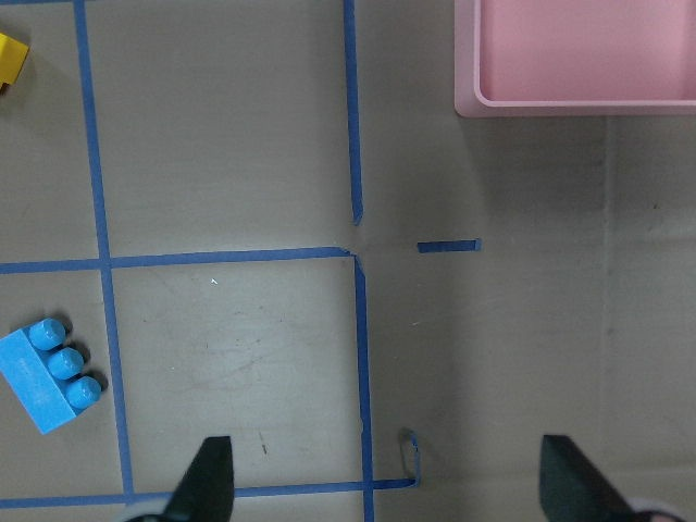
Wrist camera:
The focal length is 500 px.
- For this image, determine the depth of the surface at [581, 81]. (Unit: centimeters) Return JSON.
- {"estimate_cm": 46.3}
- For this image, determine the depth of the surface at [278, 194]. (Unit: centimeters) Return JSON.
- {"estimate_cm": 47.1}
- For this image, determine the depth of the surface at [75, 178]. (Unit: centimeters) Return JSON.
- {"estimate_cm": 46.3}
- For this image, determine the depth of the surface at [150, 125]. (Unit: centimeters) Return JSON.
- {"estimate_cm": 46.0}
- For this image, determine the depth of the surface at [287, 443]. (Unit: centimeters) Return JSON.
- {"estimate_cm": 50.1}
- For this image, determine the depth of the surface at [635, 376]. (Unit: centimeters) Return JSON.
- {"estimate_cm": 50.3}
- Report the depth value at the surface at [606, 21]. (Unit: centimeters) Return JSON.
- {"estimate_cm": 45.7}
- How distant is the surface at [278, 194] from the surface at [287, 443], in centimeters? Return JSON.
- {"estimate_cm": 24.5}
